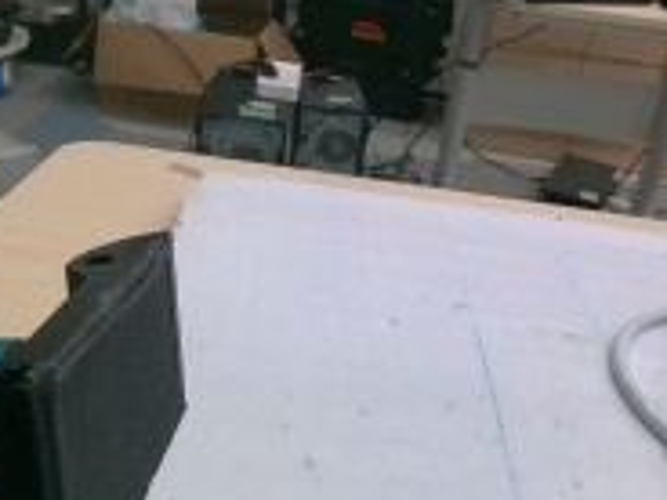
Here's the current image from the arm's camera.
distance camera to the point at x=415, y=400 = 0.26 m
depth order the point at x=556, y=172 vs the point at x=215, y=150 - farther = the point at x=556, y=172
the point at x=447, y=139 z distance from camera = 1.92 m
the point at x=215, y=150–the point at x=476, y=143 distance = 1.41 m
